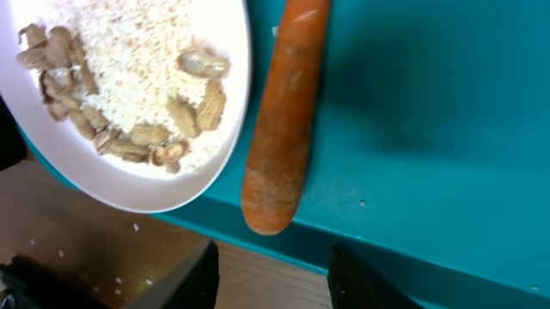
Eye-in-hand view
What translation of the gripper, in its own frame, lands the fingertips on the tray at (426,192)?
A. left: 6.9 centimeters / up: 0.3 centimeters / forward: 3.5 centimeters
B. right: 6.9 centimeters / up: 0.3 centimeters / forward: 3.5 centimeters
Answer: B.
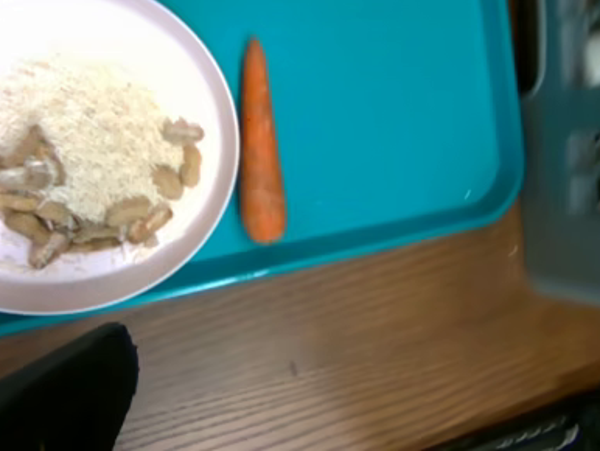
What translation of the gripper, in its own frame, lands the fingertips on the white plate at (10,14)?
A. right: 19.5 centimeters / down: 3.0 centimeters / forward: 20.7 centimeters
B. right: 19.5 centimeters / up: 3.0 centimeters / forward: 20.7 centimeters
C. left: 19.5 centimeters / up: 3.0 centimeters / forward: 20.7 centimeters
D. left: 19.5 centimeters / down: 3.0 centimeters / forward: 20.7 centimeters
Answer: C.
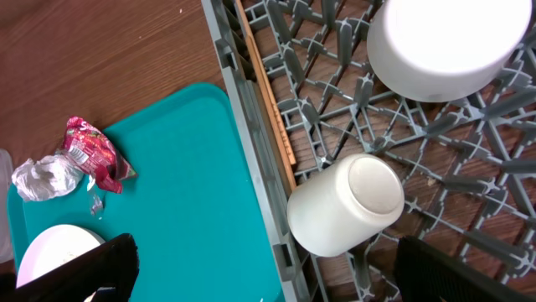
What translation of the gripper, in its own frame, lands the fingertips on the white cup at (441,42)?
A. right: 13.3 centimeters / down: 6.0 centimeters / forward: 14.8 centimeters
B. left: 13.3 centimeters / down: 6.0 centimeters / forward: 14.8 centimeters
C. left: 13.3 centimeters / up: 6.0 centimeters / forward: 14.8 centimeters
D. right: 13.3 centimeters / up: 6.0 centimeters / forward: 14.8 centimeters
Answer: D.
